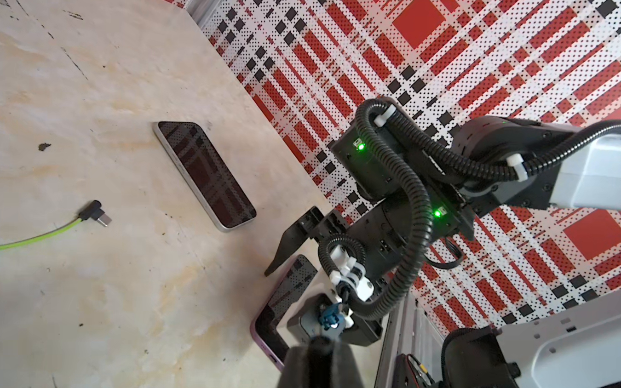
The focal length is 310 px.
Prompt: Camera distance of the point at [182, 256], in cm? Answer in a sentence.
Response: From the viewpoint of this photo, the point at [182, 256] is 29.4 centimeters away.

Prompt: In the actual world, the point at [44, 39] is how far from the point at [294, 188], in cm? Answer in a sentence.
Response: The vector from the point at [44, 39] to the point at [294, 188] has a length of 36.9 centimeters.

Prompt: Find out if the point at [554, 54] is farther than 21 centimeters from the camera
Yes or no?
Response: Yes

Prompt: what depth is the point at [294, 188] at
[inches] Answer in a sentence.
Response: The range from the camera to the point at [294, 188] is 21.9 inches.

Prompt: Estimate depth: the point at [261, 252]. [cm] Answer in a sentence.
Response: The range from the camera to the point at [261, 252] is 38.2 centimeters.

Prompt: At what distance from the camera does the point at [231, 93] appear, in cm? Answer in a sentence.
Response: Looking through the camera, the point at [231, 93] is about 59.4 centimeters away.

